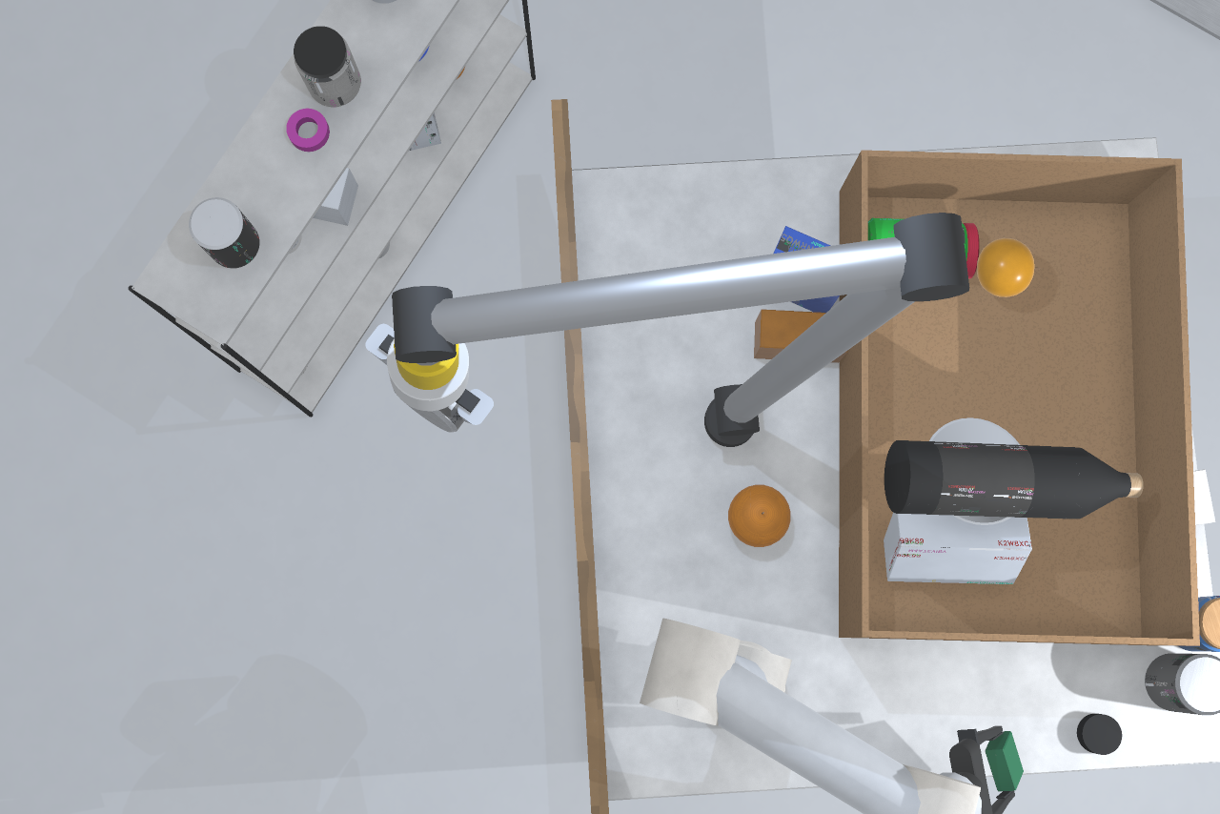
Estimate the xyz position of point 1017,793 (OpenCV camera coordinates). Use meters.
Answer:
(0.730, 0.692, 2.632)

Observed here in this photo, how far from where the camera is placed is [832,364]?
1.961 metres

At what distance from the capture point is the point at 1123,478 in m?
1.797

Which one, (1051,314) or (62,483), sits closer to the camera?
(1051,314)

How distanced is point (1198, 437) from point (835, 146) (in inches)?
34.28

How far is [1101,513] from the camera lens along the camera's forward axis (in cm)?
193.0

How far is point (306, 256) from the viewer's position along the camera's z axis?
7.652 feet

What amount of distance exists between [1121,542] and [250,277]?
1254 millimetres

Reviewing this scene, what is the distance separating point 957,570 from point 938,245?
2.735ft

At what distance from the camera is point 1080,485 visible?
69.08 inches

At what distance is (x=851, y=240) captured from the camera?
1.887 meters

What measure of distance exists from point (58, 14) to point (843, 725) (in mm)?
2042

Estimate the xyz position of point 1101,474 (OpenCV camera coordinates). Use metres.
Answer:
(0.591, 0.081, 1.768)

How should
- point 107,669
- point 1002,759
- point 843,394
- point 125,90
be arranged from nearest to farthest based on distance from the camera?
point 1002,759
point 843,394
point 107,669
point 125,90

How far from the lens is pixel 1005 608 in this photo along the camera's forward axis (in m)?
1.909

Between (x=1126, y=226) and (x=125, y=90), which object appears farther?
(x=125, y=90)

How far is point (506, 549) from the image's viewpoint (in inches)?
106.03
